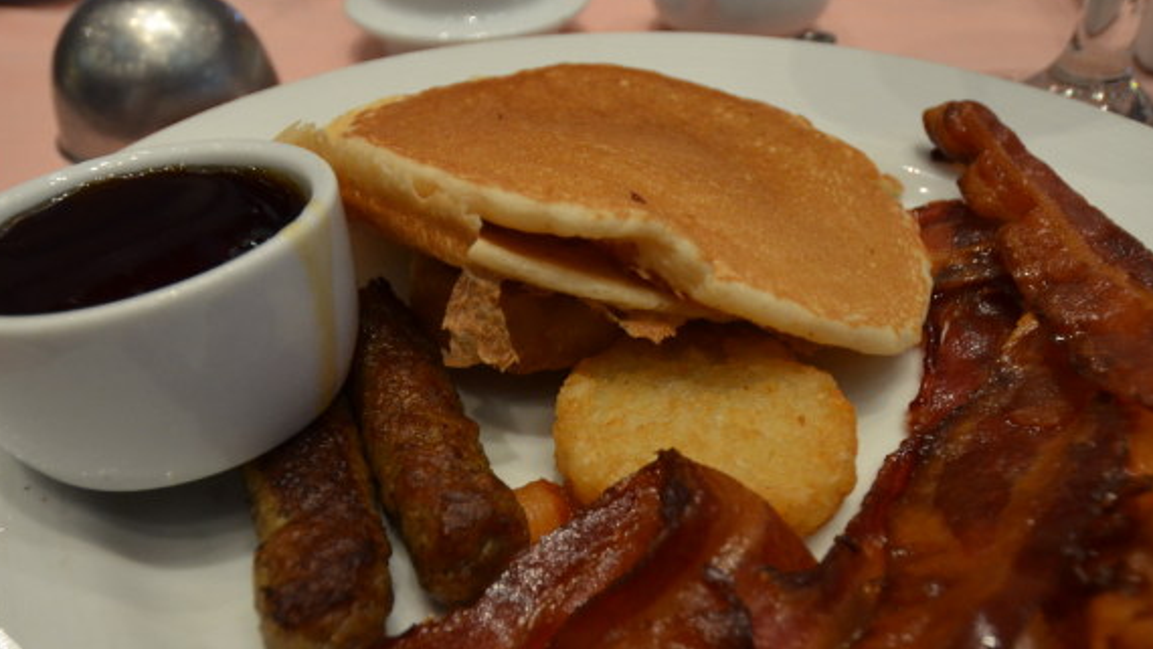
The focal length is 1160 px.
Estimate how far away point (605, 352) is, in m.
0.226
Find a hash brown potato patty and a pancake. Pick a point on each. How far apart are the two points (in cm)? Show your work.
Hash brown potato patty: pixel (711, 417), depth ≈ 21.0 cm
Pancake: pixel (638, 201), depth ≈ 21.1 cm
Offset in the image plane ≈ 4.2 cm
Depth offset = 21.1 − 21.0 = 0.1 cm
Distance = √(offset in the image plane² + depth offset²) = √(4.2² + 0.1²) = 4.2 cm
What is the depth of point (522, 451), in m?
0.224
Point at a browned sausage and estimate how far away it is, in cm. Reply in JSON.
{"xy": [431, 457], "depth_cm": 18.9}
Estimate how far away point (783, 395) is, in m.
0.212
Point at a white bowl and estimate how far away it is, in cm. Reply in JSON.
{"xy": [158, 338], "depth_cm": 17.9}
